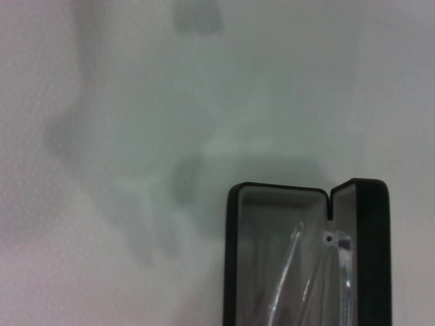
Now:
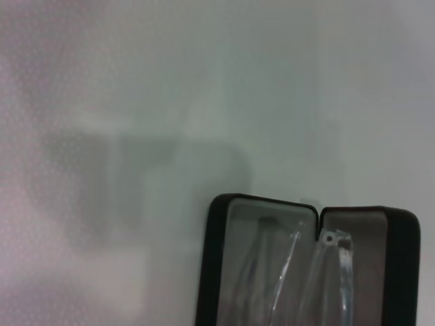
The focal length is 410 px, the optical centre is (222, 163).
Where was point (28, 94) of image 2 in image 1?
[62, 157]
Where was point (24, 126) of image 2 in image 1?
[64, 179]
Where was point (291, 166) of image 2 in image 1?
[289, 160]
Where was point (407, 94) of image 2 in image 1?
[409, 65]
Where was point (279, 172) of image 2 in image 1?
[279, 168]
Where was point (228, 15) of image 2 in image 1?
[204, 54]
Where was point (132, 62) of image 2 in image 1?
[132, 113]
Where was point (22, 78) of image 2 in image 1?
[56, 147]
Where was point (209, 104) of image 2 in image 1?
[202, 128]
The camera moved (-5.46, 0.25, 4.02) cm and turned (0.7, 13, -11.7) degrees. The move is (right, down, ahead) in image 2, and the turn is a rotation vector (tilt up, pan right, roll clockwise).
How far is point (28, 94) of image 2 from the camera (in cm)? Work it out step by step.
In image 1: (62, 157)
Lens distortion: small
Corrected for the turn = (62, 157) rotated by (-0.7, -13, 11.7) degrees = (-52, 115)
Disparity in x = -52 - 28 = -80 px
Pixels from centre = -52 - 222 = -274 px
Depth = (focal length * move right - pixels from centre * move ahead) / disparity = (410 * (-5.46) - (-274) * 4.02) / (-80) = (-2238.6 - (-1101.48)) / (-80) = -1137.12 / (-80) = 14.2 cm
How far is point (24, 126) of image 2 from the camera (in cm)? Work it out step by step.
In image 1: (64, 179)
Lens distortion: small
Corrected for the turn = (64, 179) rotated by (-0.7, -13, 11.7) degrees = (-55, 140)
Disparity in x = -55 - 24 = -79 px
Pixels from centre = -55 - 222 = -277 px
Depth = (focal length * move right - pixels from centre * move ahead) / disparity = (410 * (-5.46) - (-277) * 4.02) / (-79) = (-2238.6 - (-1113.54)) / (-79) = -1125.06 / (-79) = 14.2 cm
